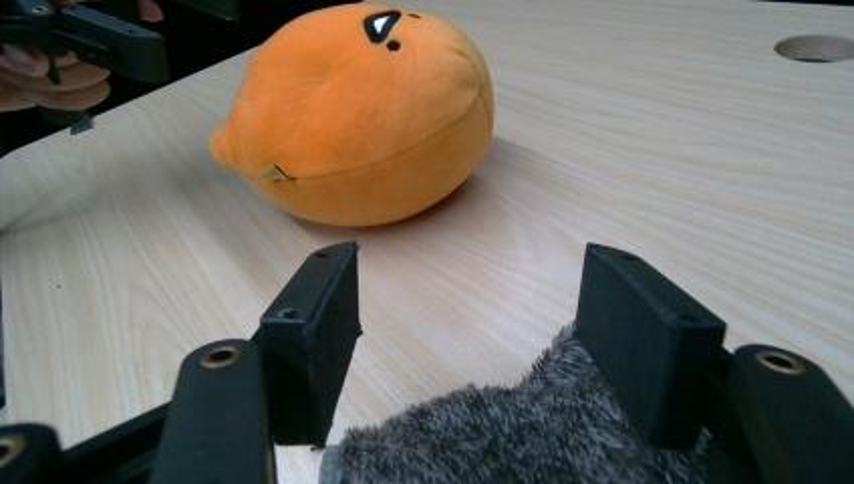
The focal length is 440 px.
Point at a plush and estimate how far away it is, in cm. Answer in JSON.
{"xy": [365, 122], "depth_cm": 19.4}
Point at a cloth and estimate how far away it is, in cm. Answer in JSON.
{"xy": [504, 432], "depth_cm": 13.1}
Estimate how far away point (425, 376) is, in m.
0.179
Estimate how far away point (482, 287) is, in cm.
20.8
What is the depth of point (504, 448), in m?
0.126
